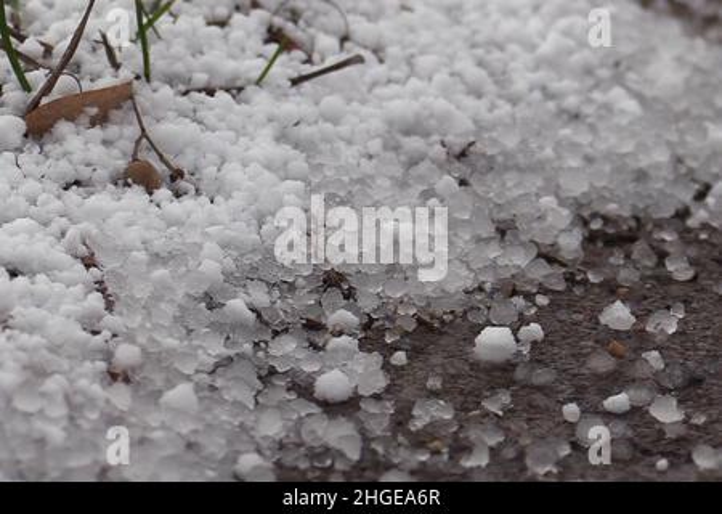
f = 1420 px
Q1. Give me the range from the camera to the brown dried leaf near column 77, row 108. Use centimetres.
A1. 38.5 cm.

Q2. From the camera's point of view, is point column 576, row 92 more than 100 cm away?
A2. Nope.

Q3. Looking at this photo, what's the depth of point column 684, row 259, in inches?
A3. 15.9 in.

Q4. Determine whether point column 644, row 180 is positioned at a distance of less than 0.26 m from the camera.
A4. Nope.

